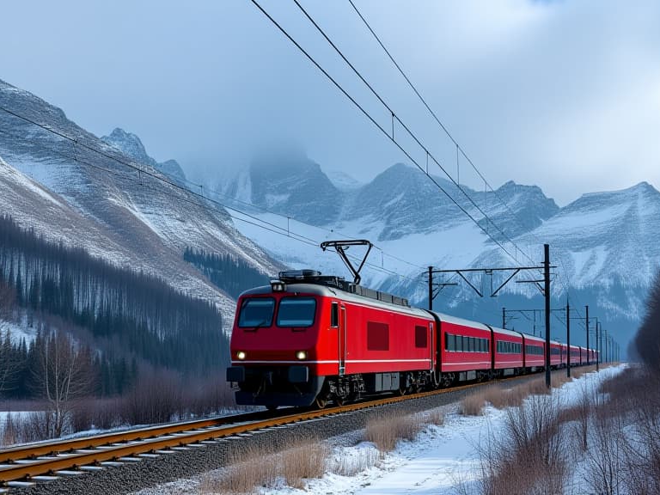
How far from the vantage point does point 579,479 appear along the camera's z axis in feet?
49.4

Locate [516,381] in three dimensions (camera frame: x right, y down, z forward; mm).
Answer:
(11218, 8077, 49241)

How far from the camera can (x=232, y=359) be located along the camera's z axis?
22978 mm

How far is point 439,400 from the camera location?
30.2 m

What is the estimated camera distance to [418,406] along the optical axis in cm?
2716

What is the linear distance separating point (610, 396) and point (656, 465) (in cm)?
2410

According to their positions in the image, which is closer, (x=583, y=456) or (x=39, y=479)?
(x=39, y=479)

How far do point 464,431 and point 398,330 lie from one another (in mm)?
5817

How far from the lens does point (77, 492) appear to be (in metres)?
11.3

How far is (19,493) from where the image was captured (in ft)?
34.8

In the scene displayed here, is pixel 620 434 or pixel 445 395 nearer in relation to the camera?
pixel 620 434

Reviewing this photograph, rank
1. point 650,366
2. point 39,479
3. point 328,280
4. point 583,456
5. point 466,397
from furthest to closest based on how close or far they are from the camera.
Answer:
point 650,366
point 466,397
point 328,280
point 583,456
point 39,479

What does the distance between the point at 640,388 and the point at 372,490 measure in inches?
621

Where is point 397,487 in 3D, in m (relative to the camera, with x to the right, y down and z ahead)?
(1.20, 4.27, 14.57)

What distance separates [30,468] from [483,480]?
7022 millimetres

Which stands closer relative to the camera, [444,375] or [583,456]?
[583,456]

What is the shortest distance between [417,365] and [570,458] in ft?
47.9

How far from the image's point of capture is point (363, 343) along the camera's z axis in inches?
1003

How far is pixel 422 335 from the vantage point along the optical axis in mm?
32757

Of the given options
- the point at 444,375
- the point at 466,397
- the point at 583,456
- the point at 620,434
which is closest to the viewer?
the point at 620,434

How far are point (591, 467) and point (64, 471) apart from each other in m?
8.23

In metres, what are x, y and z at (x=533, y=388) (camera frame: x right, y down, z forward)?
(9.63, 6.66, 38.89)

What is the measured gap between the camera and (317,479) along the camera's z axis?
14460mm
